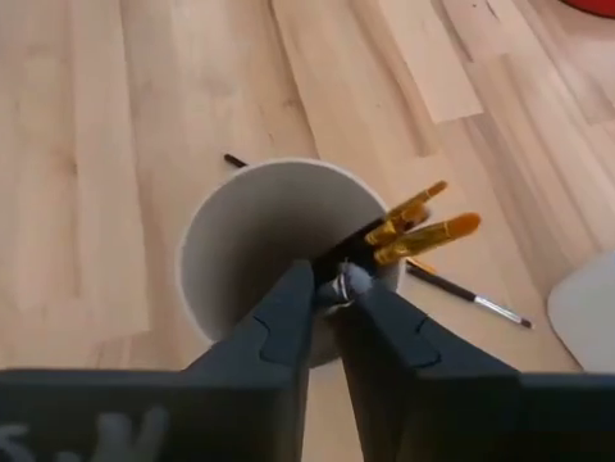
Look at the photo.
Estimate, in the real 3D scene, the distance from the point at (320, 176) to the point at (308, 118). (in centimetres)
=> 16.8 cm.
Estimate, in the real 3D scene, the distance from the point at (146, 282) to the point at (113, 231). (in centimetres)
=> 4.8 cm.
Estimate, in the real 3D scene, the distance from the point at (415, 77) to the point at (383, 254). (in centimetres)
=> 23.7 cm.
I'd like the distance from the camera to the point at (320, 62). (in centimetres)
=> 34.8 cm.
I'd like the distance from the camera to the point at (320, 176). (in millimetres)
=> 172 mm.
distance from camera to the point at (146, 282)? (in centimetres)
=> 27.7 cm.
